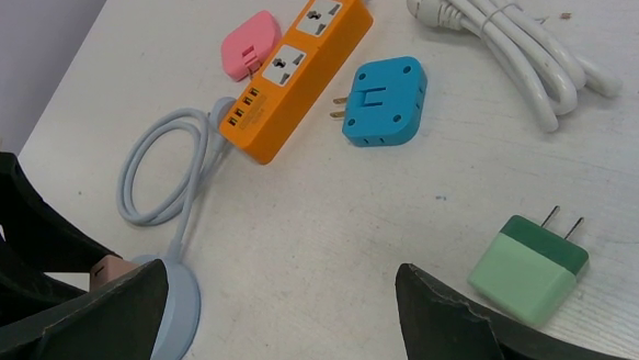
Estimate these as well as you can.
If this picture were rotated 90 degrees counterclockwise, which of the green two-pronged plug @ (528, 271) or the pink plug @ (246, 48) would be further left? -> the pink plug
If crop_x is updated from the green two-pronged plug @ (528, 271)'s center x to the orange power strip @ (333, 22)'s center x, does the crop move toward the left or right? -> left
To set a cup at the far left of the pair in the image, next to which object should it go, the green two-pronged plug @ (528, 271) or the pink plug @ (246, 48)? -> the pink plug
With a dark bar growing down from the image's top, would the pink plug @ (246, 48) stay uncovered longer than the green two-pronged plug @ (528, 271)? -> no
